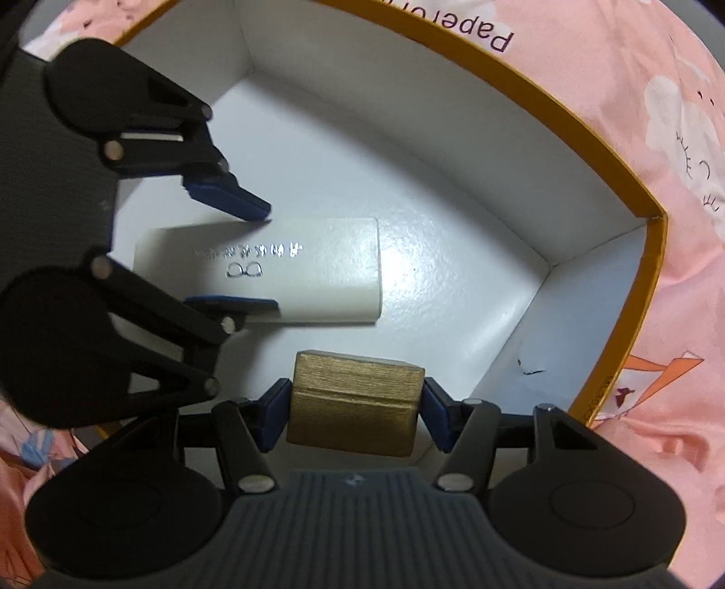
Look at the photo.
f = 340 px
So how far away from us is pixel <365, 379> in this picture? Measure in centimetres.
around 13.5 centimetres
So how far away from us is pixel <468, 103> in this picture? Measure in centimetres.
around 14.3 centimetres
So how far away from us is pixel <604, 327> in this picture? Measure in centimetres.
around 10.5 centimetres
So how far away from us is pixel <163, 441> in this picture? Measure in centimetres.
around 6.7 centimetres
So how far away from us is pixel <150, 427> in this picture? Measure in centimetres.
around 7.8 centimetres
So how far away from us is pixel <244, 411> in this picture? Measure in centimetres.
around 10.2 centimetres
